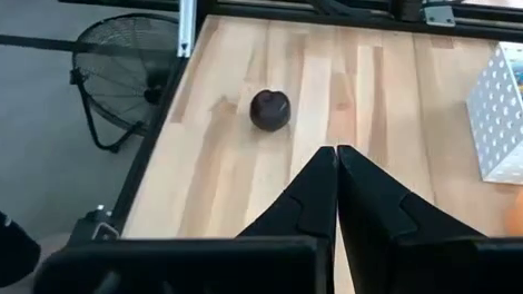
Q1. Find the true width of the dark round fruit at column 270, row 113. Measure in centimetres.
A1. 5.4 cm.

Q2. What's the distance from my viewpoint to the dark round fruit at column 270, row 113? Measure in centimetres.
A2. 48.5 cm.

